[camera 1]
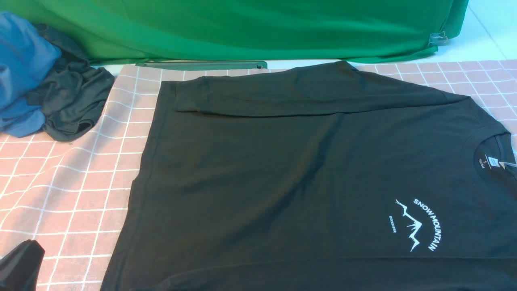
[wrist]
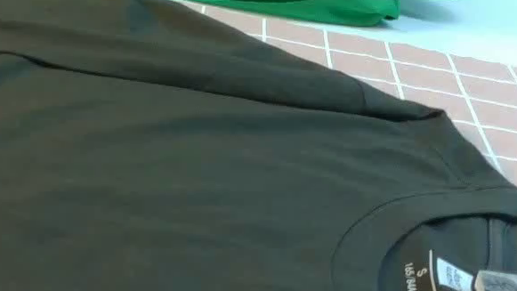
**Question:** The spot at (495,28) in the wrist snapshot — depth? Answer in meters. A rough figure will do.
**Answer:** 0.78

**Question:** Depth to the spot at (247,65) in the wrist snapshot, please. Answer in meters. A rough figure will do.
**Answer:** 0.56

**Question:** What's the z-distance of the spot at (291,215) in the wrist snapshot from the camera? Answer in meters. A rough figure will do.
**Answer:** 0.43

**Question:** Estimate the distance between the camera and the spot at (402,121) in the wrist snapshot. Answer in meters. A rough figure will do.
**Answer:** 0.56

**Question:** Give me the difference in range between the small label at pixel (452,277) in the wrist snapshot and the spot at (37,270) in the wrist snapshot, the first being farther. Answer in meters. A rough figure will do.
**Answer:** 0.07

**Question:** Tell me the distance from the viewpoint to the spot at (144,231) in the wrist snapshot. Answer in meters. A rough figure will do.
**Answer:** 0.39

